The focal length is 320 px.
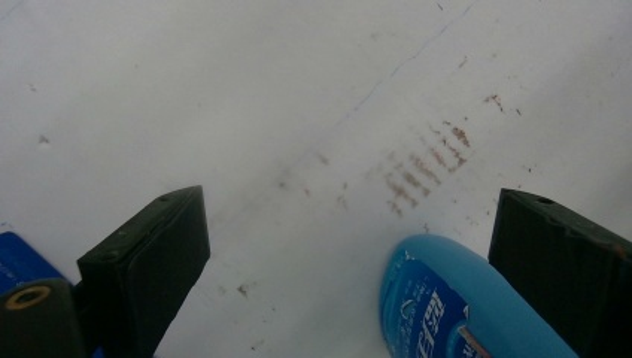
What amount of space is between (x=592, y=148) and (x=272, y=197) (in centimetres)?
22.6

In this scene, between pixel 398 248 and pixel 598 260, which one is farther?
pixel 398 248

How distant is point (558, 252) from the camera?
0.236 ft

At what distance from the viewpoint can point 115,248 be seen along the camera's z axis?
2.52 inches

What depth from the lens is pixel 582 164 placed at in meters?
0.227

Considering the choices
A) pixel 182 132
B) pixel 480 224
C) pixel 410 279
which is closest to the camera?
pixel 410 279

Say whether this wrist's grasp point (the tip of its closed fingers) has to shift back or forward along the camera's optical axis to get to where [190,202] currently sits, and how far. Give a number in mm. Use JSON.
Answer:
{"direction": "back", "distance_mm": 24}

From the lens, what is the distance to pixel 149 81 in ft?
0.661

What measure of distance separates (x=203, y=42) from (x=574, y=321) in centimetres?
21.6

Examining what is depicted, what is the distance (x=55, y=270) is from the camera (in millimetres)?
209

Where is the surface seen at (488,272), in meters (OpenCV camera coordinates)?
(0.080, 0.043, 0.149)

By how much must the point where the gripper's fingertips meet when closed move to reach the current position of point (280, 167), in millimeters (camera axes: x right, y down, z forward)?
(-33, -15, 98)

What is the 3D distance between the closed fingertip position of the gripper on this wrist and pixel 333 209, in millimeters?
104

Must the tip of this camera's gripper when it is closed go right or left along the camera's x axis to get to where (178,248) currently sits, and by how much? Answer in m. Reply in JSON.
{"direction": "left", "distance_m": 0.044}

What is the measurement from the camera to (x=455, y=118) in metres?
0.217

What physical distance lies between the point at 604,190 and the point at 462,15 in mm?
161

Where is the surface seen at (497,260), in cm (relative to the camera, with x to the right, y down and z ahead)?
(5.3, 2.4, 9.5)

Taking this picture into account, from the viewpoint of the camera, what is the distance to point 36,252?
207 mm

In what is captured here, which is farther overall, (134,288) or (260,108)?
(260,108)

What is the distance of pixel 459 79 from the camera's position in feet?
0.703

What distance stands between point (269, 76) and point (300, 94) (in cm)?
2.3

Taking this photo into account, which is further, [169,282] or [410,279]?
[410,279]

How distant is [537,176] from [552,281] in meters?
0.184

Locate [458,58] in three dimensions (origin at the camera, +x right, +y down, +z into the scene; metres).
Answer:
(0.094, -0.080, 0.213)

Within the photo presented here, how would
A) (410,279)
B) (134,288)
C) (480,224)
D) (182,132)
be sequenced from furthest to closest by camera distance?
1. (480,224)
2. (182,132)
3. (410,279)
4. (134,288)

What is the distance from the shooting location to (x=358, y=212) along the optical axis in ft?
0.717

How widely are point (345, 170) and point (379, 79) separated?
63mm
